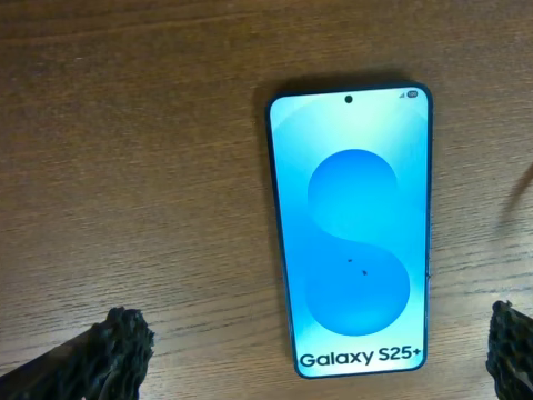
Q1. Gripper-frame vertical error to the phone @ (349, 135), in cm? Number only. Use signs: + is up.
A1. 2.7

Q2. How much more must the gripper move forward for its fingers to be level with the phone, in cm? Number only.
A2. 9.0

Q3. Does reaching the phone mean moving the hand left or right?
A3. right

